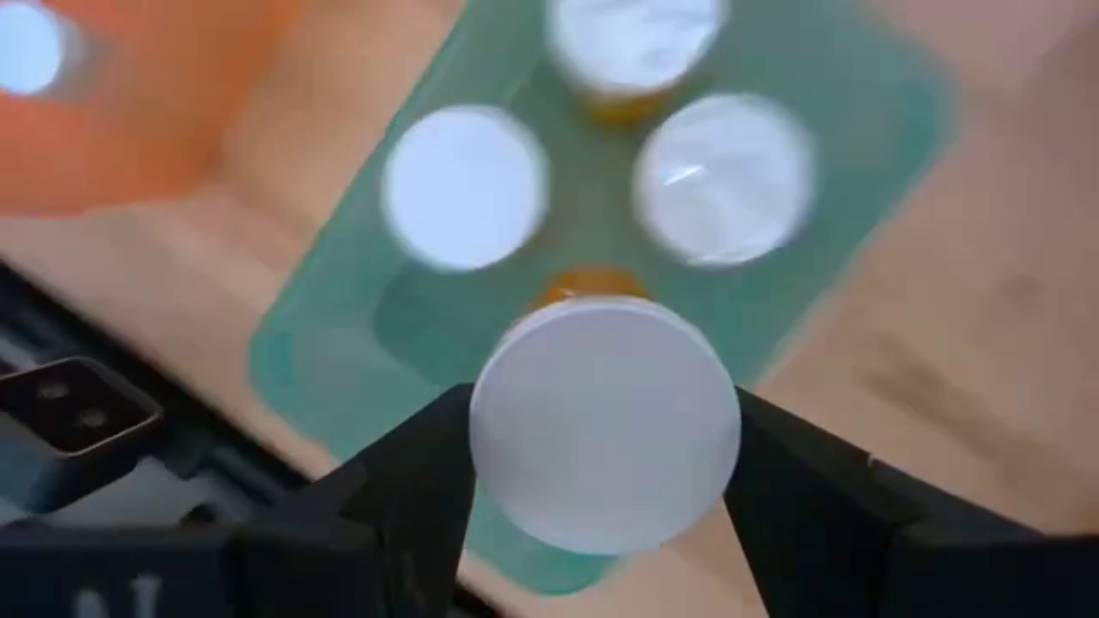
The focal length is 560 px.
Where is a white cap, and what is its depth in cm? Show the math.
Pixel: (605, 409)
Opposite edges: (471, 425), (739, 425)
Apparent span = 739 - 471 = 268 px
True span ≈ 4.3 cm
Depth = focal length * true span / apparent span = 560 * 4.3 / 268 = 9.0 cm
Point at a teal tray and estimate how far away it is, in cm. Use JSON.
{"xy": [380, 332], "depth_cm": 23.2}
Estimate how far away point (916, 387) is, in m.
0.221
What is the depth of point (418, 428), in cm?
8.1
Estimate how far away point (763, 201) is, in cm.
15.0
